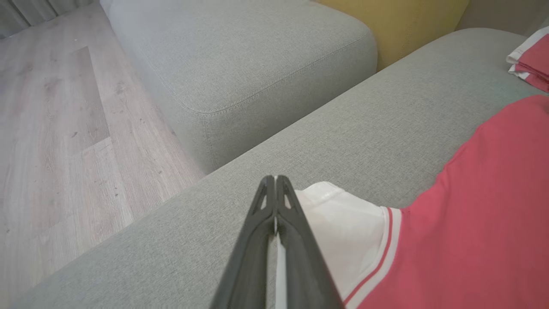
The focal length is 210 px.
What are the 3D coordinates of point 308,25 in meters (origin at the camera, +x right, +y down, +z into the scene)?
(0.087, -0.351, 0.524)

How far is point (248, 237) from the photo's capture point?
6.9cm

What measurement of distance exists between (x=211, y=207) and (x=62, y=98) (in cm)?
148.2

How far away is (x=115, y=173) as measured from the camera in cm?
76.7

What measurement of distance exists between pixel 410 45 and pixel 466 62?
26.2 centimetres

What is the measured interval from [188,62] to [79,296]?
453 mm

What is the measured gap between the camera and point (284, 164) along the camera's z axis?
266 millimetres

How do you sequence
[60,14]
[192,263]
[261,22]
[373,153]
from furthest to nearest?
1. [60,14]
2. [261,22]
3. [373,153]
4. [192,263]

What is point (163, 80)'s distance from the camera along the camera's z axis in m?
0.484

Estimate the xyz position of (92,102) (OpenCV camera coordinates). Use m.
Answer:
(-0.952, -0.317, 1.061)

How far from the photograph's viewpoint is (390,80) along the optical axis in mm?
354

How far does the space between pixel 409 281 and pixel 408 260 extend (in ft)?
0.051

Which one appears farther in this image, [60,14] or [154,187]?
[60,14]

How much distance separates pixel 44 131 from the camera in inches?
38.09

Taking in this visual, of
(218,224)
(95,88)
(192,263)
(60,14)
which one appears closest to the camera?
(192,263)

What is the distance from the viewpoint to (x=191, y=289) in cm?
19.0

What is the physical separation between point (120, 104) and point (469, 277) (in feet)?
4.314

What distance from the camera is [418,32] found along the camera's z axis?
1.767 ft

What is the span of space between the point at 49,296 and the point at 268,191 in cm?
30.6

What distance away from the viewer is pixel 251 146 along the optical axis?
457 mm

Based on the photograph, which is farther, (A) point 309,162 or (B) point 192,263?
(A) point 309,162

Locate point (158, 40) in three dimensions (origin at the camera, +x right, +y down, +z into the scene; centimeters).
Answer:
(-32.0, -33.8, 56.4)

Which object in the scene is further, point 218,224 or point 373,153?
point 373,153
